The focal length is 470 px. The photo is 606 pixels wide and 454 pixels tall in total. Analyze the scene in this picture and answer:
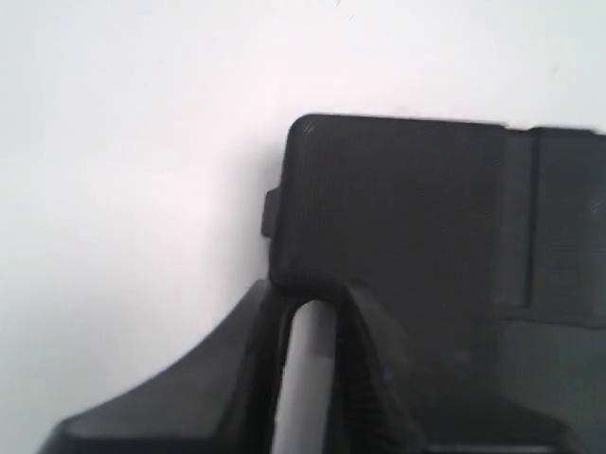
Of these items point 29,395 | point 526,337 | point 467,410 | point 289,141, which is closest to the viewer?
point 467,410

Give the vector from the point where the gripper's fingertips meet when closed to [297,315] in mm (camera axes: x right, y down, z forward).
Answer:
(-4, 25, 133)

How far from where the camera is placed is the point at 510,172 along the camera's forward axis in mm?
201

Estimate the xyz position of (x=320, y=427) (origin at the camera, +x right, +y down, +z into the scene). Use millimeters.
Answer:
(9, 112, 239)

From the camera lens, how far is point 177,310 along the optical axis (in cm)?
26.4

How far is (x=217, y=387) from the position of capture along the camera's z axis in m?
0.067

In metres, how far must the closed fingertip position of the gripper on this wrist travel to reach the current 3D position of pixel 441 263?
0.091

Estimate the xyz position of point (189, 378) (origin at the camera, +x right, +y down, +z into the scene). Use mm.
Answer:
(-17, 26, 70)

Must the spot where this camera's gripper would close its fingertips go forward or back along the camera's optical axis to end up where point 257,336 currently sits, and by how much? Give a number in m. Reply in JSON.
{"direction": "back", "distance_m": 0.033}

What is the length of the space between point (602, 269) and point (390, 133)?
0.331 feet

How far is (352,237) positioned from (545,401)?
95mm

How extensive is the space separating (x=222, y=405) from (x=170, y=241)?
8.77 inches

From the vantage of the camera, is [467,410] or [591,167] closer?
[467,410]

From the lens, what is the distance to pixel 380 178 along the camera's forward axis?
8.12 inches

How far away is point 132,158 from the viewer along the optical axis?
292mm

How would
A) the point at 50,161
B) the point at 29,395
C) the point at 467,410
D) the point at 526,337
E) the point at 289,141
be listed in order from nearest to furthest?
the point at 467,410 → the point at 526,337 → the point at 289,141 → the point at 29,395 → the point at 50,161

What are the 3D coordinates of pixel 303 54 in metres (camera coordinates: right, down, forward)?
(0.001, -0.095, 0.291)

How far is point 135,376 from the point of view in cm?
25.8

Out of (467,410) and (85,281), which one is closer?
(467,410)

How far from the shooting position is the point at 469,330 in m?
0.184

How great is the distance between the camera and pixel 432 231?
19.6 cm

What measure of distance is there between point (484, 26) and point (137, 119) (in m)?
0.220

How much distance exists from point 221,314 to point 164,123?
12.4 centimetres

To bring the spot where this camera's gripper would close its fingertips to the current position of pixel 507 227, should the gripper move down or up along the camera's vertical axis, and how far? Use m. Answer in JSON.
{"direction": "up", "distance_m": 0.026}

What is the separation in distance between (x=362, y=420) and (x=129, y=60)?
287 mm

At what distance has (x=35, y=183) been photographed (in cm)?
29.7

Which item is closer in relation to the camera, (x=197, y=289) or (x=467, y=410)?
(x=467, y=410)
